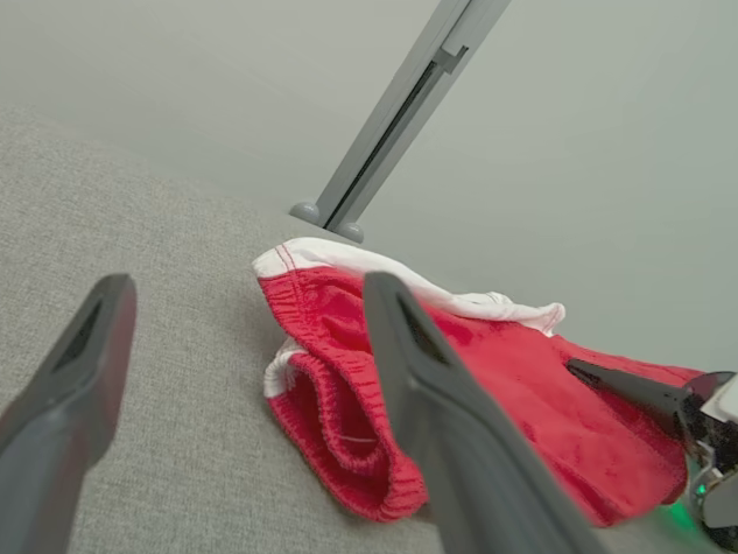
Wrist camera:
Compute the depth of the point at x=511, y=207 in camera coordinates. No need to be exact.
Approximately 82 centimetres
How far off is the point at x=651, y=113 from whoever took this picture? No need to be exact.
Approximately 78 centimetres
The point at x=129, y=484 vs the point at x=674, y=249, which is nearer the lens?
The point at x=129, y=484
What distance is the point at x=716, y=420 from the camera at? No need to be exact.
Approximately 32 centimetres
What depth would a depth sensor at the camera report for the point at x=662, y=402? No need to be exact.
Approximately 36 centimetres
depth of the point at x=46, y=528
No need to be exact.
Approximately 6 centimetres
